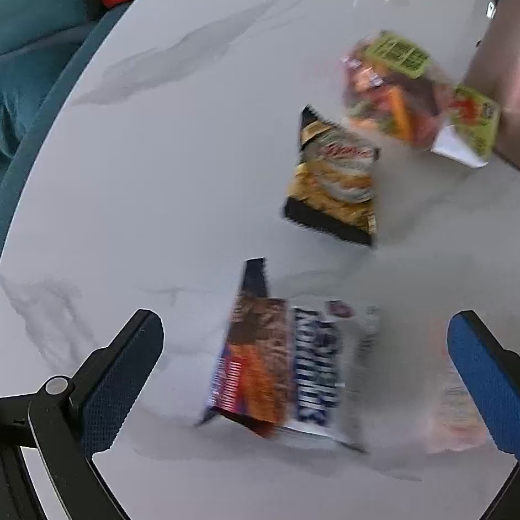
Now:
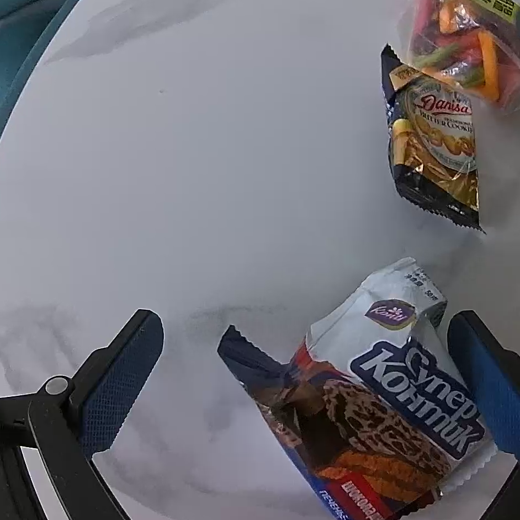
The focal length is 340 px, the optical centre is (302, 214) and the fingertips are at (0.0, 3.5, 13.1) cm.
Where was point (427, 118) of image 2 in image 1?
[328, 162]
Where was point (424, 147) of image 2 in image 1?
[318, 184]
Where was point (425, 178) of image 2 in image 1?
[312, 208]
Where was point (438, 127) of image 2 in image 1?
[337, 168]
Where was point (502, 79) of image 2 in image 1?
[414, 124]
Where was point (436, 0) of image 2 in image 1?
[350, 65]
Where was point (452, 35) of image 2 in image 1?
[369, 91]
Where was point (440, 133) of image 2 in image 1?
[337, 173]
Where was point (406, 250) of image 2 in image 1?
[308, 259]
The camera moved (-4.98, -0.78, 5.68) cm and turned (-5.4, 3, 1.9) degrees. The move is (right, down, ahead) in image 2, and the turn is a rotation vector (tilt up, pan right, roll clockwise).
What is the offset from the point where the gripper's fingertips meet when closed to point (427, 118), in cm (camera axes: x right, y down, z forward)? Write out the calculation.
In image 1: (328, 162)
Lens distortion: too large to triangulate
Estimated depth ≈ 13.7 cm
Right of the camera ≈ 5.5 cm
Down from the camera ≈ -4.2 cm
From the fingertips = (right, down, depth) − fingertips = (5.5, -4.2, 13.7) − (0.0, 3.5, 13.1) = (5.5, -7.7, 0.6) cm
Between the fingers? no
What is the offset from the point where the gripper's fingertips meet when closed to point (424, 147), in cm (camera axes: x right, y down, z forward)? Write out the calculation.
In image 1: (318, 184)
Lens distortion: small
With the camera's turn undone = (318, 184) rotated by (5.4, -3, -1.9) degrees = (299, 151)
Disparity in x = 299 − 424 = -125 px
Pixels from centre = 299 − 302 = -3 px
Depth = (focal length × move right − pixels from centre × move ahead) ÷ disparity = (340 × (-4.98) − (-3) × 5.68) ÷ (-125) = (-1693.2 − (-17.04)) ÷ (-125) = -1676.16 ÷ (-125) = 13.4 cm
Right of the camera ≈ 5.1 cm
Down from the camera ≈ -2.8 cm
From the fingertips = (right, down, depth) − fingertips = (5.1, -2.8, 13.4) − (0.0, 3.5, 13.1) = (5.1, -6.3, 0.3) cm
Between the fingers? no
